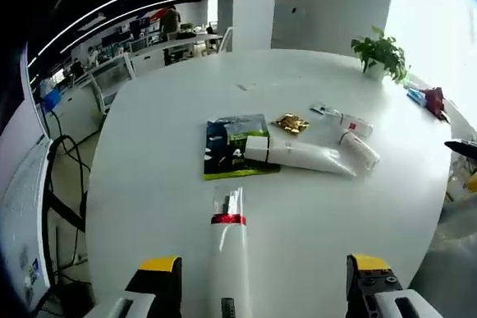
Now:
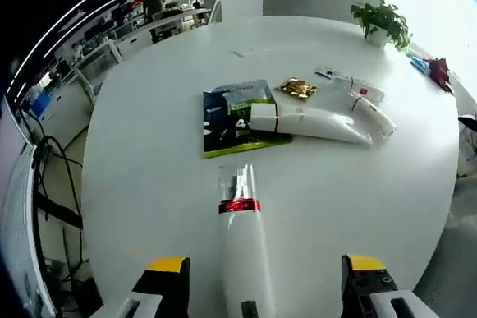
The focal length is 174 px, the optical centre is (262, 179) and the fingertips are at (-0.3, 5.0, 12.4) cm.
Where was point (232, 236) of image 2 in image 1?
[221, 244]
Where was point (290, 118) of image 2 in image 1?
[279, 151]
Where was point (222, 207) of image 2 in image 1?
[215, 219]
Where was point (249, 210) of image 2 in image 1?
[237, 223]
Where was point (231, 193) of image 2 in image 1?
[223, 209]
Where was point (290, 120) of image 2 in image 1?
[279, 152]
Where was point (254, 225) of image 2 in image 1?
[240, 237]
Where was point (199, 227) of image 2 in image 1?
[193, 236]
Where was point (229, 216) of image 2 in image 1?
[220, 227]
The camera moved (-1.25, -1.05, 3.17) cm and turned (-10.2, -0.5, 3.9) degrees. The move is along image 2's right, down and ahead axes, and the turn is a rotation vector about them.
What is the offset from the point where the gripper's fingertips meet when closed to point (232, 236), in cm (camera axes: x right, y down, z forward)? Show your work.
Same point in image 1: (221, 244)
Lens distortion: too large to triangulate
Estimated depth ~ 13.8 cm
Right of the camera ~ -2.5 cm
Down from the camera ~ 4.8 cm
From the fingertips = (right, down, depth) - fingertips = (-2.5, 4.8, 13.8) - (-0.3, 5.0, 12.4) = (-2.2, -0.2, 1.4) cm
Would the fingertips close on that exact spot? maybe
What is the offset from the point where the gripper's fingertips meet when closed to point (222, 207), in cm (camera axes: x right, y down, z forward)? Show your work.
Same point in image 1: (215, 219)
Lens distortion: too large to triangulate
Estimated depth ~ 15.1 cm
Right of the camera = (x - centre x) * depth / focal length = (222 - 262) * 15.1 / 174 = -3.5 cm
Down from the camera = (y - centre y) * depth / focal length = (207 - 179) * 15.1 / 174 = 2.4 cm
From the fingertips = (right, down, depth) - fingertips = (-3.5, 2.4, 15.1) - (-0.3, 5.0, 12.4) = (-3.2, -2.6, 2.7) cm
Would the fingertips close on that exact spot? no
